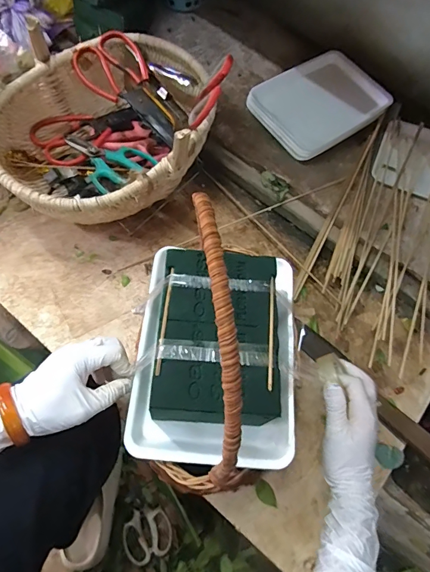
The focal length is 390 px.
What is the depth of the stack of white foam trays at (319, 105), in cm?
69.9
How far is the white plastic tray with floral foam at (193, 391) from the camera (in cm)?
38.0
